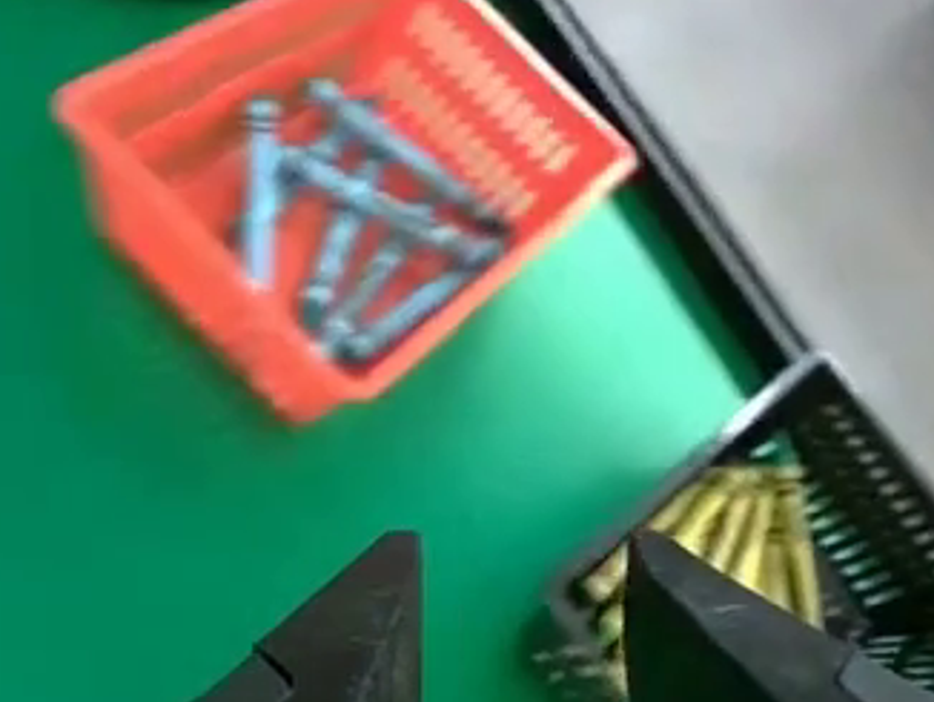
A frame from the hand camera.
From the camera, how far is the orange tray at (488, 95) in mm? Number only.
335
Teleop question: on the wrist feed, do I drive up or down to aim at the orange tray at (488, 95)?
up
